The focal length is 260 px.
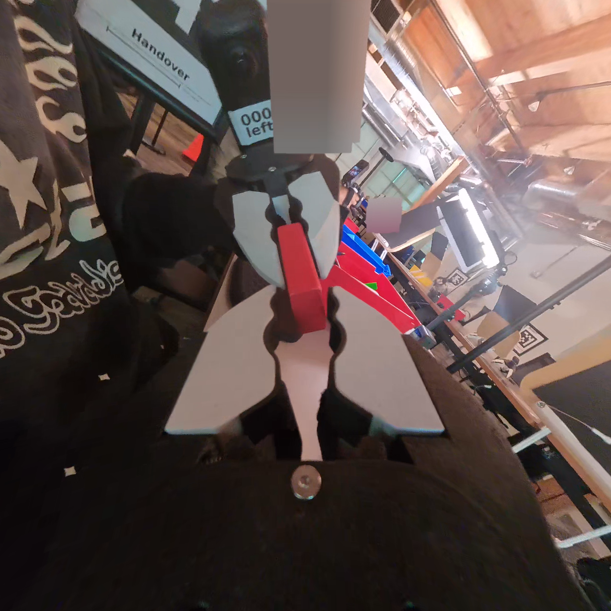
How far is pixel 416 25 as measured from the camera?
142.11 inches

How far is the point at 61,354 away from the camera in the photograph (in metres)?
0.182

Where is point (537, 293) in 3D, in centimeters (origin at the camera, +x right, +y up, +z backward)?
(404.1, 20.8, -446.2)

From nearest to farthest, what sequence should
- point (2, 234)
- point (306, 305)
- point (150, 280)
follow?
point (306, 305) → point (2, 234) → point (150, 280)

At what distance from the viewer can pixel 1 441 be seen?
0.135 metres

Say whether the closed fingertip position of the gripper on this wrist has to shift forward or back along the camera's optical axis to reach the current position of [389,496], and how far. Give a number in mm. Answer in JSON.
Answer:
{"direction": "back", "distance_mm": 96}

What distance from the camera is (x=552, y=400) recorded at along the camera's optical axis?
0.499 meters

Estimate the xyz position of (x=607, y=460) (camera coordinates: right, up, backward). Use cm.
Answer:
(47.9, -24.6, -40.7)

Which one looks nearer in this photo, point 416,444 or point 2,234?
point 416,444

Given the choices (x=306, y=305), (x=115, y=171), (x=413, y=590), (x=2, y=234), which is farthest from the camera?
(x=115, y=171)

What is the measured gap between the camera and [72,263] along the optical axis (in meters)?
0.228

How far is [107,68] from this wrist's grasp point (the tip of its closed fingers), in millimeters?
519

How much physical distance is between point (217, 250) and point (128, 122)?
1.844ft

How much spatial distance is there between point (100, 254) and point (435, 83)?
5230 mm

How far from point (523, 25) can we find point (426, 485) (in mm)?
4918

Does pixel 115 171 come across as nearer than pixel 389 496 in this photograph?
No

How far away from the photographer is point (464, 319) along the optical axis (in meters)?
2.910

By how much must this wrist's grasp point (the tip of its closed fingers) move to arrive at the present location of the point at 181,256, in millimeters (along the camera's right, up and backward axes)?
(-161, 56, -188)

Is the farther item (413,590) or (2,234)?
(2,234)

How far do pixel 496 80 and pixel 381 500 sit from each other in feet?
16.248

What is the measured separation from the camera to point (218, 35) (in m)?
0.148

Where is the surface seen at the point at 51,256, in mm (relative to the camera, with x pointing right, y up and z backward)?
(-211, 41, -213)

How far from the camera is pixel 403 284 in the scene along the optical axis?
3.029m

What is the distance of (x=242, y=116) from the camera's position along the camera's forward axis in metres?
0.194

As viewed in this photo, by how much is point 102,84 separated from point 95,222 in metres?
0.146

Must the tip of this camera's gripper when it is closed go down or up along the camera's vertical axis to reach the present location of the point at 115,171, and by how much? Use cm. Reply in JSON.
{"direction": "up", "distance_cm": 13.9}

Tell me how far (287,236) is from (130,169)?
0.267m
